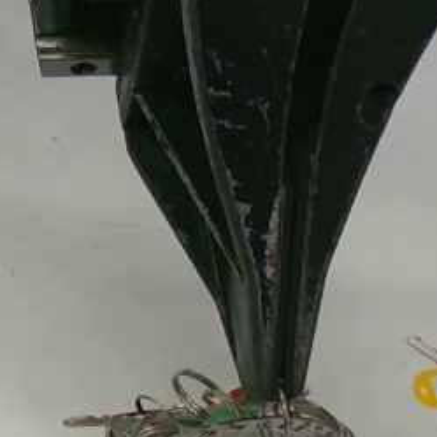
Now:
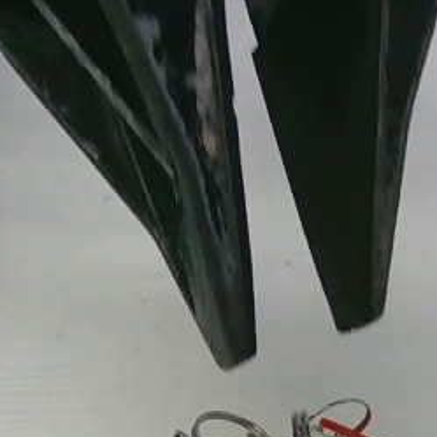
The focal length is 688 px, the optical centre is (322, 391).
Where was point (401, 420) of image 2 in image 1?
[330, 376]
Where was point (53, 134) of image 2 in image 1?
out of view
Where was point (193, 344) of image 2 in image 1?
[144, 292]
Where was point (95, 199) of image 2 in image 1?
[43, 138]
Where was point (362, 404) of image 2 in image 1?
hidden
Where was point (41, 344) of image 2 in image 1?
out of view
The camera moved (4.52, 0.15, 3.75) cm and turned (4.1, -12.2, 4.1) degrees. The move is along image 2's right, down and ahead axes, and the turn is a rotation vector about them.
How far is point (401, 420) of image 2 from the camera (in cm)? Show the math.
In image 1: (330, 376)
Lens distortion: small
Corrected for the turn = (330, 376) rotated by (-4.1, 12.2, -4.1) degrees = (480, 420)
Parallax in x = 480 - 401 = 79 px
Pixels from centre = 480 - 322 = 158 px
Depth = (focal length * move right - pixels from centre * move ahead) / parallax = (688 * 4.52 - 158 * 3.75) / 79 = (3109.76 - 592.5) / 79 = 2517.26 / 79 = 31.9 cm
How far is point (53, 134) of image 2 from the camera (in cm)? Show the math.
In image 1: out of view, so can't triangulate
Estimated depth ≈ 39.7 cm
